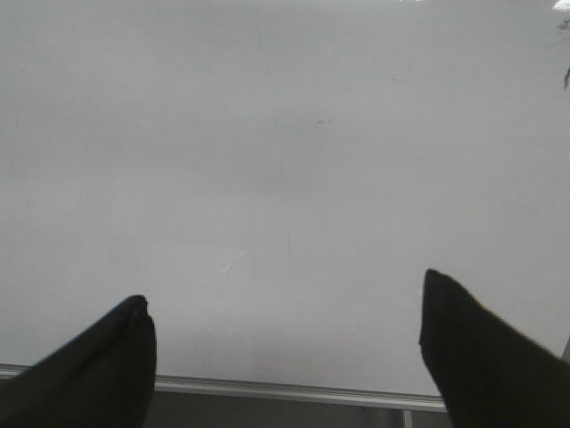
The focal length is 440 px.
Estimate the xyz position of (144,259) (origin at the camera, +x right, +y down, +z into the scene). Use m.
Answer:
(-0.112, 0.045, 0.360)

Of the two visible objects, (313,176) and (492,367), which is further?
(313,176)

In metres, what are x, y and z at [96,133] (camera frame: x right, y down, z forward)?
(-0.133, -0.050, 0.317)

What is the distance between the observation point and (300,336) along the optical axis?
387 millimetres

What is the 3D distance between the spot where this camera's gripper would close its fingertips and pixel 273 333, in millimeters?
283

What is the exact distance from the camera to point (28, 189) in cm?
33.8

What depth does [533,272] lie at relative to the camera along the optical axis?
34.6cm

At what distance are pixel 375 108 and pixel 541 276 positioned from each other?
19.2 centimetres

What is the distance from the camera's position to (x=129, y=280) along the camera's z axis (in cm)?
36.9

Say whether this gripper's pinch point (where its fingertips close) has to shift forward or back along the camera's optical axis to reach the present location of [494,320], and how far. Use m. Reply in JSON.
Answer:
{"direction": "back", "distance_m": 0.023}

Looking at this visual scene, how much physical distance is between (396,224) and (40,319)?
0.317 meters

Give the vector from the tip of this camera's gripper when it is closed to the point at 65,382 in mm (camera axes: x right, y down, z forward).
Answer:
(-39, -2, -42)

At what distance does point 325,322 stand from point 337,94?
19.3 centimetres

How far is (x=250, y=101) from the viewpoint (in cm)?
30.2

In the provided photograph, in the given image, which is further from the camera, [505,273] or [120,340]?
[505,273]

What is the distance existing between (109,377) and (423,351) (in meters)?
0.077

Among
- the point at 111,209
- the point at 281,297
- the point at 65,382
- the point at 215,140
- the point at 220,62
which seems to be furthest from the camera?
the point at 281,297

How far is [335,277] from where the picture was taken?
359 mm

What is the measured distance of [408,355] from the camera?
1.275ft

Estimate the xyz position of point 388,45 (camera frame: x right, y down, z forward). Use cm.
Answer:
(6.8, -10.1, 28.3)

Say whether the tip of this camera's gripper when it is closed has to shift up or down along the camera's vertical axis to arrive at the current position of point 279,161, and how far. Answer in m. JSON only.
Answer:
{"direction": "up", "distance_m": 0.062}

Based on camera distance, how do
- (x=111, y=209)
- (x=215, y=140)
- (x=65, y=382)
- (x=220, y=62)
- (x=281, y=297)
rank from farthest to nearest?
(x=281, y=297) → (x=111, y=209) → (x=215, y=140) → (x=220, y=62) → (x=65, y=382)

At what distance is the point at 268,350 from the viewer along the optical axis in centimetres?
39.5

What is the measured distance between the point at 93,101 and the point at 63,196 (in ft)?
0.267

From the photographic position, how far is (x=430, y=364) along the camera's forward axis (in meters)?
0.111

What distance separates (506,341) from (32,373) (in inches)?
3.42

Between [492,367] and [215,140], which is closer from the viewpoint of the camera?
[492,367]
